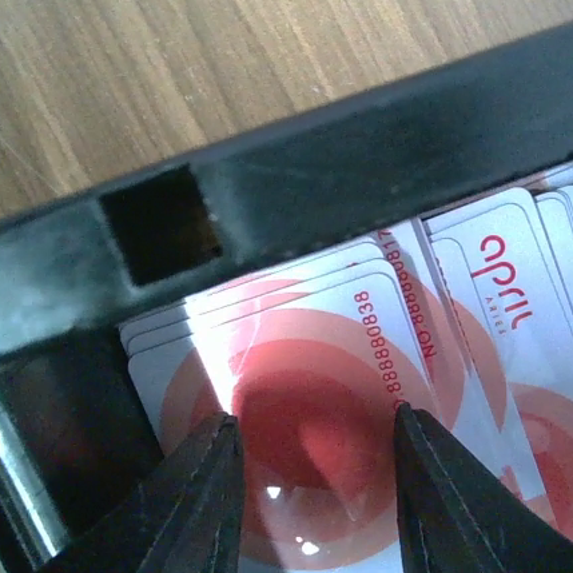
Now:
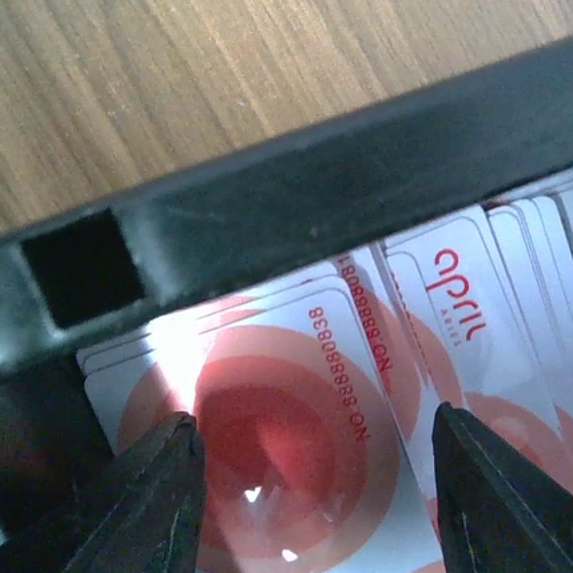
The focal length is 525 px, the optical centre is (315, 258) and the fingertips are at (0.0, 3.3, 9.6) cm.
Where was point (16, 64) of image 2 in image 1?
[99, 47]
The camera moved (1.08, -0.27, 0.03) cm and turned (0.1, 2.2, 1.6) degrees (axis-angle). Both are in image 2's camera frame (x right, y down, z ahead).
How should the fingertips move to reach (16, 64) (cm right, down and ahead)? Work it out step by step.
In image 1: (99, 47)
Lens distortion: small
With the camera's turn undone = (99, 47) rotated by (-0.1, -2.2, -1.6) degrees = (69, 51)
Shift in x = 69 - 16 = 53 px
Pixels from centre = 69 - 315 = -246 px
Depth = (focal length × move right - pixels from centre × move ahead) / shift = (525 × 1.08 - (-246) × 0.03) / 53 = (567 - (-7.38)) / 53 = 574.38 / 53 = 10.8 cm
Right of the camera = (x - centre x) × depth / focal length = (16 - 315) × 10.8 / 525 = -6.2 cm
Down from the camera = (y - centre y) × depth / focal length = (64 - 258) × 10.8 / 525 = -4.0 cm
Offset = (right, down, depth) - fingertips = (-6.2, -4.0, 10.8) - (0.0, 3.3, 9.6) = (-6.2, -7.3, 1.2) cm
Is that point where the fingertips would close? no
